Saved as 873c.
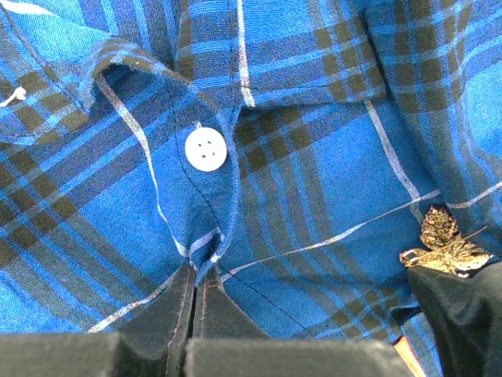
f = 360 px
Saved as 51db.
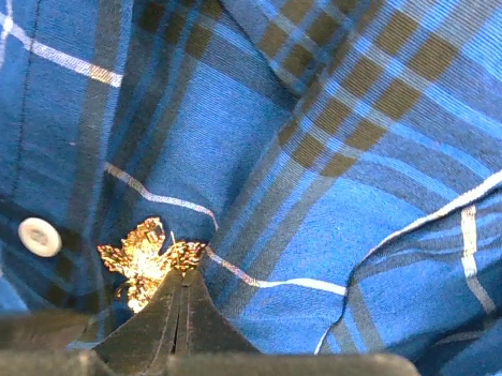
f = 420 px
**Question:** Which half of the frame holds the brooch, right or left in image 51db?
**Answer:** Left

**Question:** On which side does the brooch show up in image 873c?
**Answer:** Right

